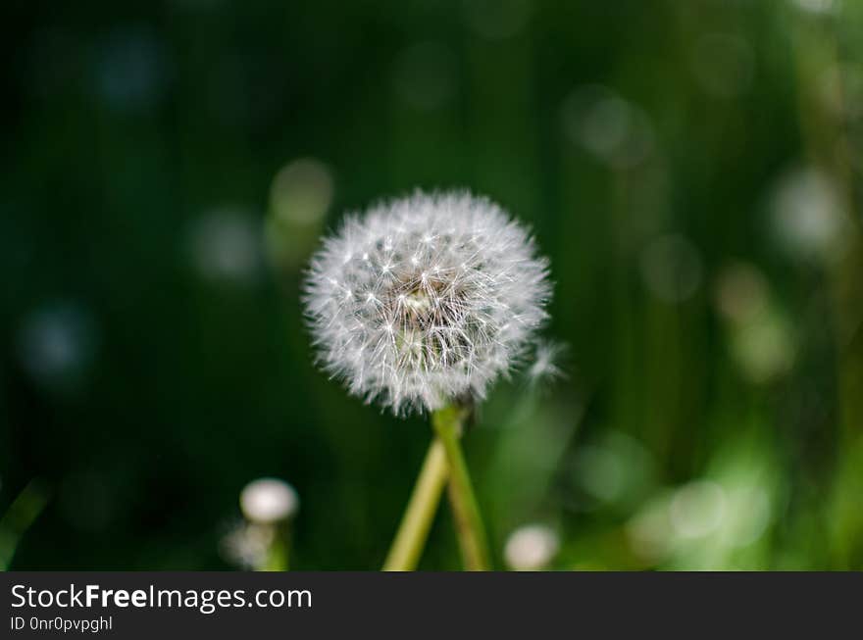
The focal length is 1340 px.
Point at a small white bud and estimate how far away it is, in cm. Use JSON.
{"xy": [269, 501], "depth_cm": 28.0}
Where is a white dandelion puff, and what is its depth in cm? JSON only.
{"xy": [425, 299], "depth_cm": 24.7}
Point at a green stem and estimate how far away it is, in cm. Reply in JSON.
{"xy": [461, 489], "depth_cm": 24.3}
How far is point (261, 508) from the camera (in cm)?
28.0
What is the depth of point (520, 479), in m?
0.374
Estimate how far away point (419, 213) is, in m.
0.266
